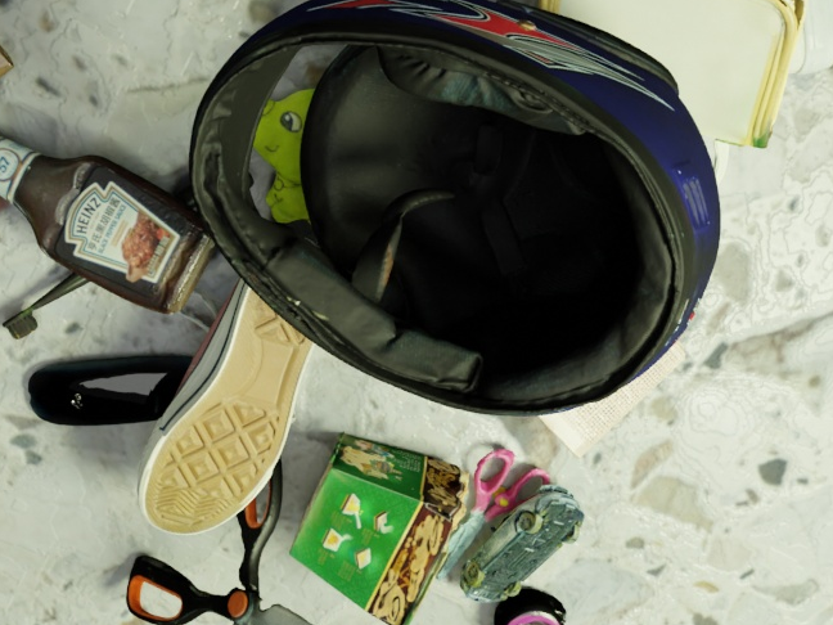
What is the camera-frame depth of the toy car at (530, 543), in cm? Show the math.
Edge pixels: (466, 596), (573, 496)
Actual size parallel to the image plane ≈ 11.7 cm
Size in pixels = √((573 − 466)² + (596 − 496)²) = 146 px
Focal length ≈ 1180 px
Distance = focal length × actual size / size in pixels = 1180 × 11.7 / 146 = 94.6 cm
